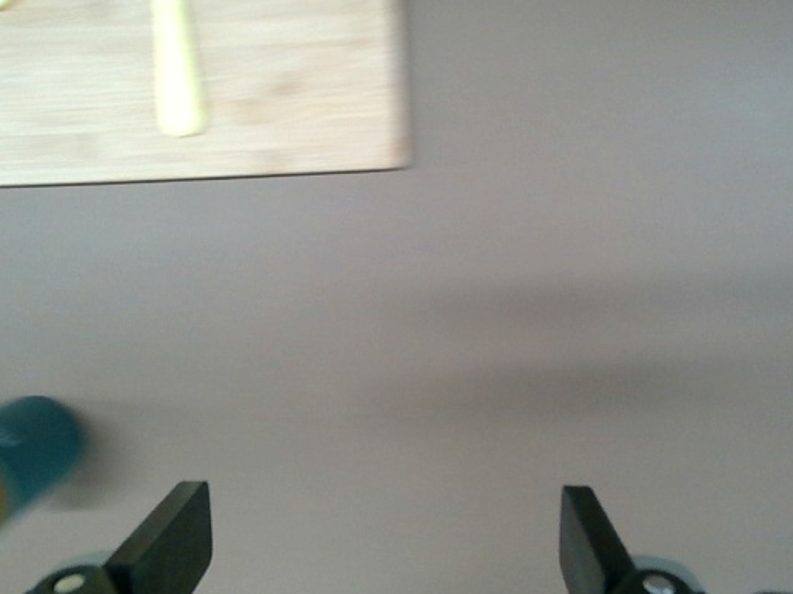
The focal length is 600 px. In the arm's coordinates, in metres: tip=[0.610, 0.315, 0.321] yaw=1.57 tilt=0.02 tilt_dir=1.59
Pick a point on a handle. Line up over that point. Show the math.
Handle: pixel (179, 94)
Going straight down, the gripper lands at: (408, 308)
Error right in the picture ≈ -0.172 m
Error up in the picture ≈ 0.169 m
Picture right, in the arm's axes = (cos(yaw), sin(yaw)) = (cos(1.57), sin(1.57)) = (0.001, 1.000)
Picture up, in the arm's axes = (-sin(yaw), cos(yaw)) = (-1.000, 0.001)
Move = error right × picture right + error up × picture up = -0.172 × (0.001, 1.000) + 0.169 × (-1.000, 0.001) = (-0.169, -0.172) m
Goal = tip + move = (0.610, 0.315) + (-0.169, -0.172) = (0.441, 0.143) m
Distance to move = √((-0.169)² + (-0.172)²) = 0.241 m
Lined up before the move (within 0.02 m)? 0.241 ≥ 0.02, so no
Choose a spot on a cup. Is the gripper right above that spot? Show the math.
Cup: pixel (2, 459)
Going straight down, the gripper lands at: (408, 308)
Error right in the picture ≈ -0.282 m
Error up in the picture ≈ -0.089 m
Picture right, in the arm's axes = (cos(yaw), sin(yaw)) = (cos(1.57), sin(1.57)) = (0.001, 1.000)
Picture up, in the arm's axes = (-sin(yaw), cos(yaw)) = (-1.000, 0.001)
Move = error right × picture right + error up × picture up = -0.282 × (0.001, 1.000) + (-0.089) × (-1.000, 0.001) = (0.089, -0.282) m
Goal = tip + move = (0.610, 0.315) + (0.089, -0.282) = (0.699, 0.033) m
Distance to move = √(0.089² + (-0.282)²) = 0.296 m
Lined up (within 0.02 m)? 0.296 ≥ 0.02, so no
